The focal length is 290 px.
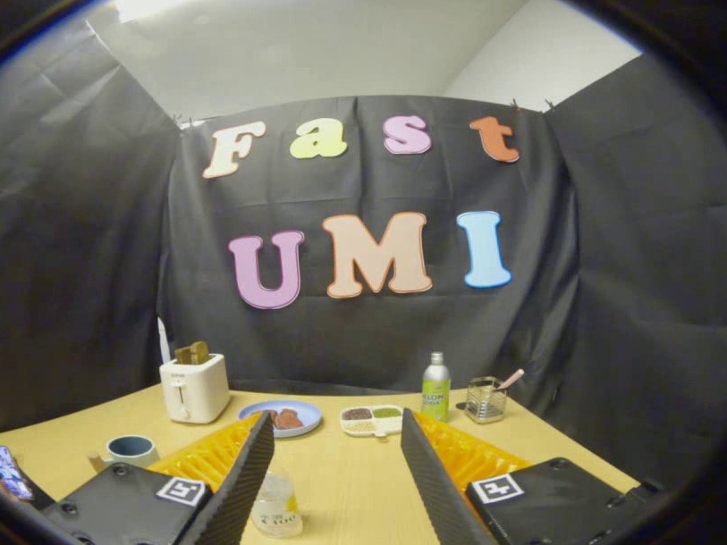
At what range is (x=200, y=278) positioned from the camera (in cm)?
108.7

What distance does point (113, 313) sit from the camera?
2.510 ft

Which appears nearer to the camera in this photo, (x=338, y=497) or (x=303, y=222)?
(x=338, y=497)

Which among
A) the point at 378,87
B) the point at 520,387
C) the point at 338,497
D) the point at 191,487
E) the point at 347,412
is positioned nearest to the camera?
the point at 191,487

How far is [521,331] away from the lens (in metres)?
0.903

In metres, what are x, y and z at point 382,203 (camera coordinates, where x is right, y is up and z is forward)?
(0.071, 0.296, 1.063)

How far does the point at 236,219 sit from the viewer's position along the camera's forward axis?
1123mm

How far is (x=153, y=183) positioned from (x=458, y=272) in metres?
1.406

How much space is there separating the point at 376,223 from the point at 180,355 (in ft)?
2.631

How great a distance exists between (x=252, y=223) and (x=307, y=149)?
0.448 metres

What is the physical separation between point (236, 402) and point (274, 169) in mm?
1050

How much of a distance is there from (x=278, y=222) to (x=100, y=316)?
0.794 meters

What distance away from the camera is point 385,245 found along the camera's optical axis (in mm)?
1019

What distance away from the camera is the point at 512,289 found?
0.930 m

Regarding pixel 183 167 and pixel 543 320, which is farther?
pixel 183 167

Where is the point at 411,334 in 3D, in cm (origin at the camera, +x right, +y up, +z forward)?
(16.4, -23.7, 95.6)

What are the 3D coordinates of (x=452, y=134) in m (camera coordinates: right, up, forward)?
(0.391, 0.699, 1.112)

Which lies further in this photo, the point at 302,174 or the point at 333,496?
the point at 302,174

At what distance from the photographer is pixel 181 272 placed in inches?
43.47

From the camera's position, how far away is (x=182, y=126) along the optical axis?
1293 millimetres

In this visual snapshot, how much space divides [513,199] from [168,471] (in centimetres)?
122.5

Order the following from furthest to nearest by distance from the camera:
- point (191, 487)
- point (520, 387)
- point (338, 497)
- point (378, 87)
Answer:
point (378, 87) > point (520, 387) > point (338, 497) > point (191, 487)

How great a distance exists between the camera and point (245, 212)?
3.691 feet
